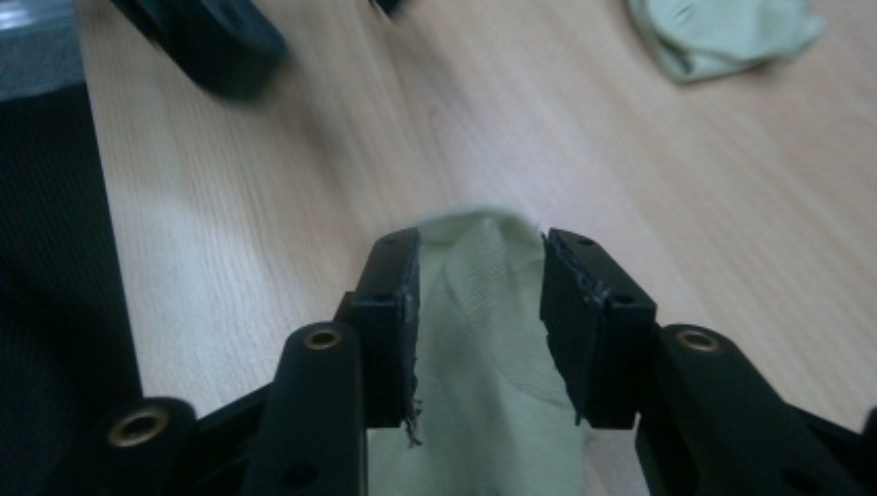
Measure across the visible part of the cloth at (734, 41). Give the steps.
Physical size ≈ 7.5 cm
Opposite edges: (646, 41), (811, 41)
Apparent size = 811 - 646 = 165 px
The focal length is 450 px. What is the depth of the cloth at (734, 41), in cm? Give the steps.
Depth = focal length × physical size / apparent size = 450 × 7.5 / 165 = 20.5 cm
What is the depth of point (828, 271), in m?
0.169
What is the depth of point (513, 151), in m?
0.181
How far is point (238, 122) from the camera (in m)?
0.176
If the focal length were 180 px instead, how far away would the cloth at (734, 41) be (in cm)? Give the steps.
Depth = focal length × physical size / apparent size = 180 × 7.5 / 165 = 8.2 cm
